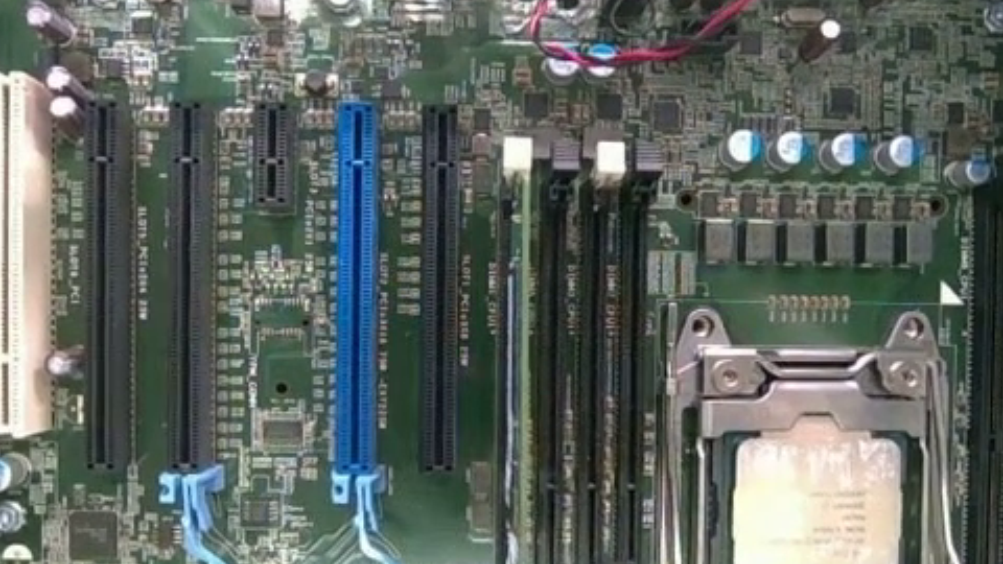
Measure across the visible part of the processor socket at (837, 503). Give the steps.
Real span ≈ 7.6 cm
Endpoints: (659, 500), (951, 506)
Apparent span = √((951 − 659)² + (506 − 500)²) = 292 px
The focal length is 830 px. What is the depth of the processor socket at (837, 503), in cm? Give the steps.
Depth = focal length × real span / apparent span = 830 × 7.6 / 292 = 21.6 cm
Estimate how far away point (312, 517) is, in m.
0.21
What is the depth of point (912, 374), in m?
0.21
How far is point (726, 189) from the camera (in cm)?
21.2
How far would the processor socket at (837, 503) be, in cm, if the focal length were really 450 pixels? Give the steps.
Depth = focal length × real span / apparent span = 450 × 7.6 / 292 = 11.7 cm
